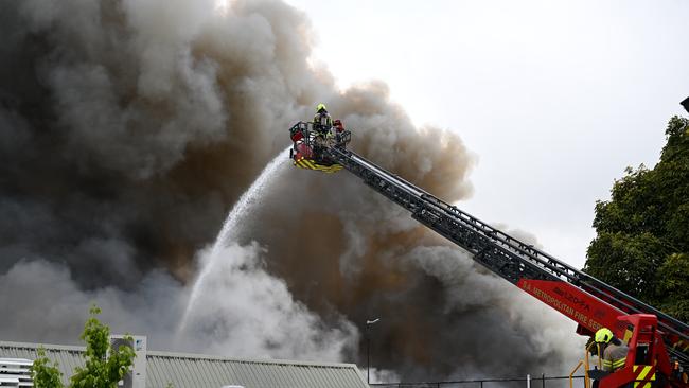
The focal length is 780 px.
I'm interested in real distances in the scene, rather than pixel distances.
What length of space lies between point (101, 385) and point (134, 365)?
55 centimetres

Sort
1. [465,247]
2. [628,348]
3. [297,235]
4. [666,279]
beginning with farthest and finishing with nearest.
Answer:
[297,235] > [666,279] > [465,247] > [628,348]

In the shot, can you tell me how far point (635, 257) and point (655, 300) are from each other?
1.66 metres

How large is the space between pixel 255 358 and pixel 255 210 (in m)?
30.8

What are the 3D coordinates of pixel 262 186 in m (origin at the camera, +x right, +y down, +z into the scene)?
(-5.22, -0.50, 49.75)

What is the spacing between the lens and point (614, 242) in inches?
1073

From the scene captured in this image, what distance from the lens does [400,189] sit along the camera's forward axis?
22422 mm

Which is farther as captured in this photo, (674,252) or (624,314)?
(674,252)

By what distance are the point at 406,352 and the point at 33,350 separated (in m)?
41.8

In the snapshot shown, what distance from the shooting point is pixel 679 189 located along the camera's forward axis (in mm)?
26812

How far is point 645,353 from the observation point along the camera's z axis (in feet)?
36.5

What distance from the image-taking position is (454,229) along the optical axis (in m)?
20.7

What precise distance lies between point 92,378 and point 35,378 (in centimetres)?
111

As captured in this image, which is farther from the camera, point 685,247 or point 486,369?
point 486,369

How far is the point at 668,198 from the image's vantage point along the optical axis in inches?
1089

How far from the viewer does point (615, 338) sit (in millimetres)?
14359

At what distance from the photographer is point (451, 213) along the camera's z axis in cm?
2069

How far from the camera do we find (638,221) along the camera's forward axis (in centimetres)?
2844

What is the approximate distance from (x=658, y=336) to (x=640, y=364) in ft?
3.34

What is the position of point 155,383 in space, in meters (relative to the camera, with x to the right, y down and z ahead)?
(-5.15, 5.15, 21.33)

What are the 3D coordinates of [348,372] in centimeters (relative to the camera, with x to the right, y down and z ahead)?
(12, 597, 2620)

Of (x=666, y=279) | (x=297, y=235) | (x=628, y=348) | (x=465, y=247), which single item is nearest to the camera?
(x=628, y=348)

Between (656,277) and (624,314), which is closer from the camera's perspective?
(624,314)
